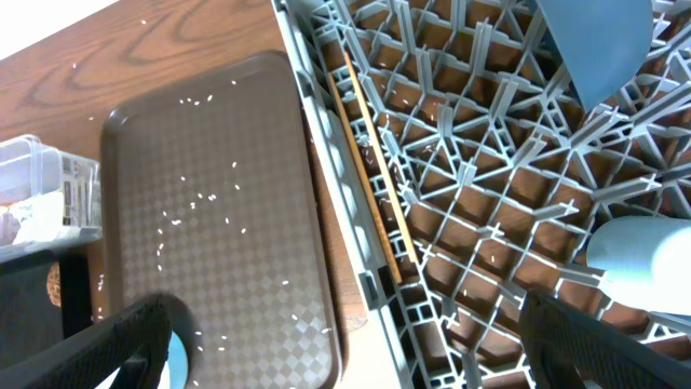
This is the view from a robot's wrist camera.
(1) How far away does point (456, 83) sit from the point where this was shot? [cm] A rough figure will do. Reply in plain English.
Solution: From where the picture was taken, point (456, 83) is about 37 cm away.
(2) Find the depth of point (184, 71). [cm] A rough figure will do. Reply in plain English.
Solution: Looking through the camera, point (184, 71) is about 48 cm away.
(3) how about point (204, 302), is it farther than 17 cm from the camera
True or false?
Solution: true
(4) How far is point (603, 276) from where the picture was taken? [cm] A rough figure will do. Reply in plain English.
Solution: Relative to the camera, point (603, 276) sits at a depth of 27 cm.
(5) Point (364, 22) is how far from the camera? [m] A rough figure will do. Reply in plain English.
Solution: The depth of point (364, 22) is 0.41 m.
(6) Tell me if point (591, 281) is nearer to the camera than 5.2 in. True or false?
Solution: false
